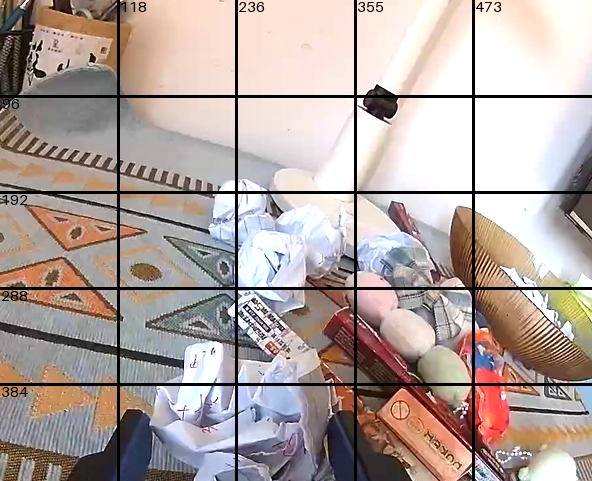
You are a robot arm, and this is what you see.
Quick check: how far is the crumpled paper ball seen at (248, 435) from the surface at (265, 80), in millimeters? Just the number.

399

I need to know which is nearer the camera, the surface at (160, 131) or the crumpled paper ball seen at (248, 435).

crumpled paper ball seen at (248, 435)

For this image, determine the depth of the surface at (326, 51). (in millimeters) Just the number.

417

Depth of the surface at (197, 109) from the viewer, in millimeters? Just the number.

426

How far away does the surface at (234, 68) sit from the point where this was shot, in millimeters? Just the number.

410

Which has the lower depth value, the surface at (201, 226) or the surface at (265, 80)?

surface at (201, 226)

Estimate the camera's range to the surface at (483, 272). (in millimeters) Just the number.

347

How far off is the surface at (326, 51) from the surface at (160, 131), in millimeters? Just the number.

205

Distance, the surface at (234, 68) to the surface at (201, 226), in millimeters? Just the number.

217

